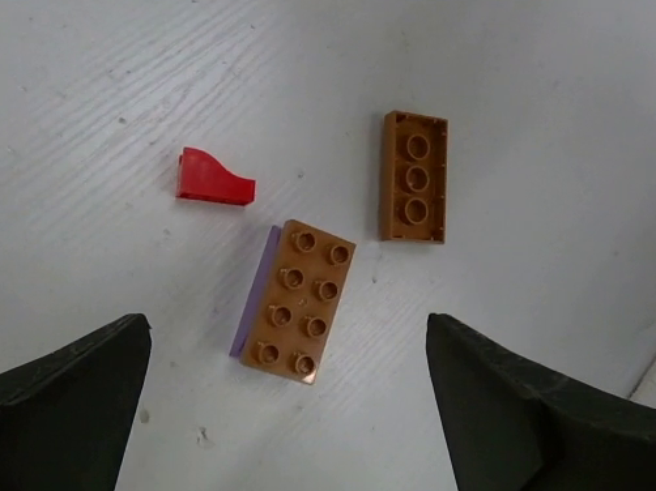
1. What's the depth to the spot at <116, 203>, in cm? Return JSON.
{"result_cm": 21.2}
2. For my depth test, please say which of the spot at <111, 176> and the spot at <55, 448> is the farther object. Return JSON.
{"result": "spot at <111, 176>"}
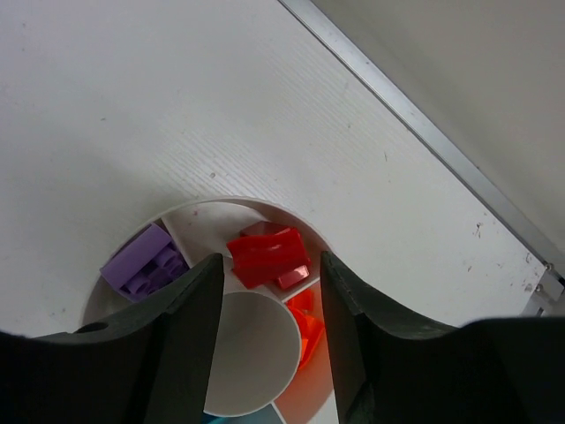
3. What's the depth to the spot at <419, 183>, in cm? Return JSON.
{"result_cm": 33.2}
4. For my depth test, please say which of the spot at <29, 273> and the spot at <315, 213> is the farther object. Return JSON.
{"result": "spot at <315, 213>"}
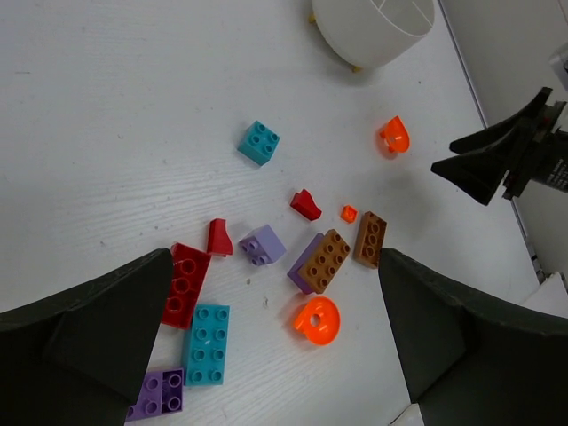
5. What's the depth to the spot at <455, 32>, in cm? Return JSON.
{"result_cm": 73.1}
6. For my depth test, please say which of the spot at <303, 388> and the spot at <512, 111> is the farther object. Return JSON.
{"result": "spot at <512, 111>"}
